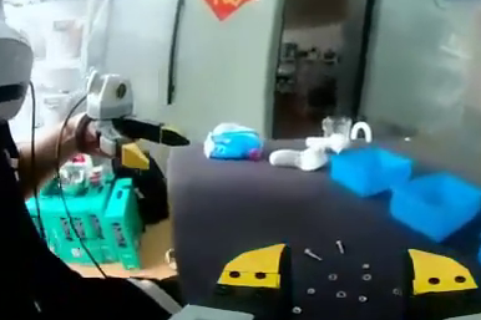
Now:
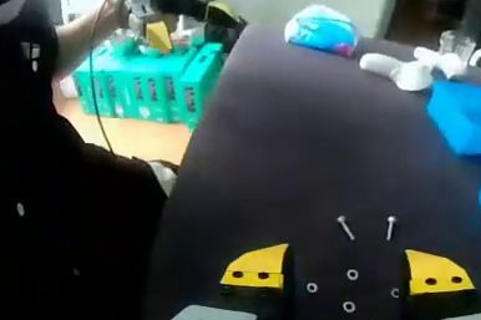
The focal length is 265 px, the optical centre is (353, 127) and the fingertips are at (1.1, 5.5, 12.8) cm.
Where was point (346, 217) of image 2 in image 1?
[310, 248]
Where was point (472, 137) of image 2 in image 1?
[371, 181]
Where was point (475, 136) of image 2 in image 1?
[372, 179]
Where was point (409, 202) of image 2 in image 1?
[344, 232]
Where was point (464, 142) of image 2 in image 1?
[365, 187]
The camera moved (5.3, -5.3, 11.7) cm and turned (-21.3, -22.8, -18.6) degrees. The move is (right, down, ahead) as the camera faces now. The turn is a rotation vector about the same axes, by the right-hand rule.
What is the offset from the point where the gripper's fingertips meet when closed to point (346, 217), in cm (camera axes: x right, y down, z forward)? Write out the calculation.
Match in image 1: (310, 248)
Lens distortion: too large to triangulate
Estimated depth ≈ 24.0 cm
Right of the camera ≈ -0.7 cm
Down from the camera ≈ 8.5 cm
From the fingertips = (right, down, depth) - fingertips = (-0.7, 8.5, 24.0) - (1.1, 5.5, 12.8) = (-1.8, 3.0, 11.2) cm
Between the fingers? no
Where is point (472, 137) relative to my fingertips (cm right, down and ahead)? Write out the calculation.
Match in image 1: (371, 181)
Lens distortion: small
Without the rotation = (371, 181) rotated by (21.3, 22.8, 18.6) degrees = (481, 104)
Parallax in y = 104 - 137 = -33 px
Pixels from centre = 104 - 127 = -23 px
Depth = (focal length * move down - pixels from centre * move ahead) / parallax = (265 * (-5.3) - (-23) * 11.7) / (-33) = (-1404.5 - (-269.1)) / (-33) = -1135.4 / (-33) = 34.4 cm
Right of the camera ≈ 16.7 cm
Down from the camera ≈ 1.4 cm
From the fingertips = (right, down, depth) - fingertips = (16.7, 1.4, 34.4) - (1.1, 5.5, 12.8) = (15.6, -4.1, 21.6) cm
Between the fingers? no
